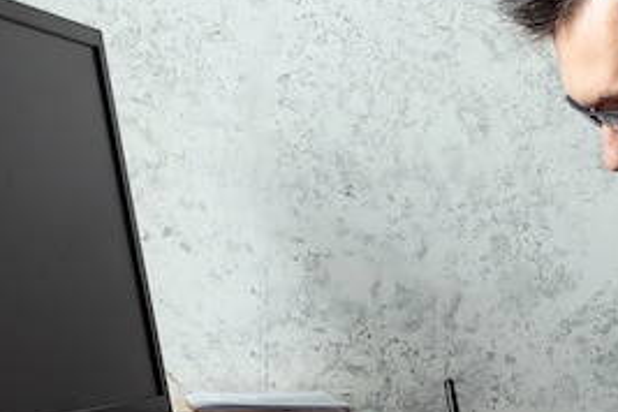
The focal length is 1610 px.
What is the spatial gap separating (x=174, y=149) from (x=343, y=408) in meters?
0.48

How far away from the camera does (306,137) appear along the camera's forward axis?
2.44 meters

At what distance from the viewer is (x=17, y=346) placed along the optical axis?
1649mm

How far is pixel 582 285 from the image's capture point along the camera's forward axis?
249 centimetres

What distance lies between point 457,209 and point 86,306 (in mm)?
785

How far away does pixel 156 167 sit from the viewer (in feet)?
7.96

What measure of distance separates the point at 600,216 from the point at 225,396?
0.67 meters

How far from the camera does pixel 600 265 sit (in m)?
2.49

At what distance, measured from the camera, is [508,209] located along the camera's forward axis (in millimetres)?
2477

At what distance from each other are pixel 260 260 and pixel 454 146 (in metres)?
0.35

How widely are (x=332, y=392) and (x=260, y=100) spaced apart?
18.0 inches

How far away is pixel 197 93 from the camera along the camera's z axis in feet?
7.96

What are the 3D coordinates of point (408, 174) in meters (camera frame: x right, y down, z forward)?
(0.15, -0.05, 2.46)

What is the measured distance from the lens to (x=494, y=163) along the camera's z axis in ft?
8.12

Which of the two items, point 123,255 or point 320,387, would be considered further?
point 320,387

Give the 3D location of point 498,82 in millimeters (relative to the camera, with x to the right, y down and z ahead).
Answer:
(294, -192, 2478)

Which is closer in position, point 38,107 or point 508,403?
point 38,107

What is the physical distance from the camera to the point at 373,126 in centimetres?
246

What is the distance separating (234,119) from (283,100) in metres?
0.08

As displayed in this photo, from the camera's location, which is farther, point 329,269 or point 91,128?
point 329,269

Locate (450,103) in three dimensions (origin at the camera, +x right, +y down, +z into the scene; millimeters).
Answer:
(217, -159, 2468)
